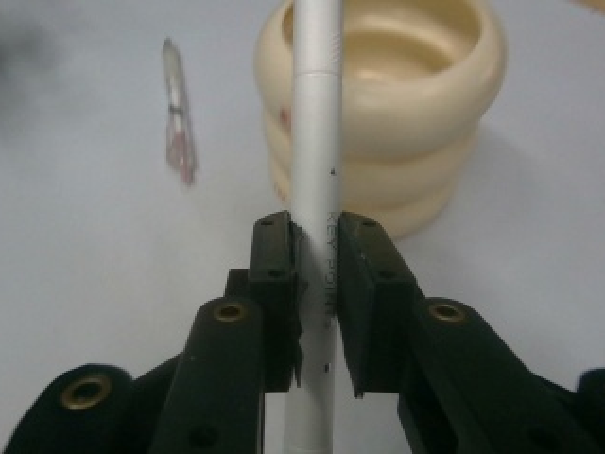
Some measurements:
> Tell me how far into the scene the surface at 114,279 sits, measured from the camera. Give it in cm. Leave out the unit.
21.7
> Which is nearer in depth, the surface at 267,23 or the surface at 46,25?
surface at 267,23
> From the camera, how far is the surface at 456,33? Give it in cm. Leave out the unit.
18.6
> Between the surface at 573,97 and the surface at 186,258, which is further from where the shot was taken?
surface at 573,97
> From the camera, how far is the surface at 65,154? Give it in cm. Leave out the unit.
26.9
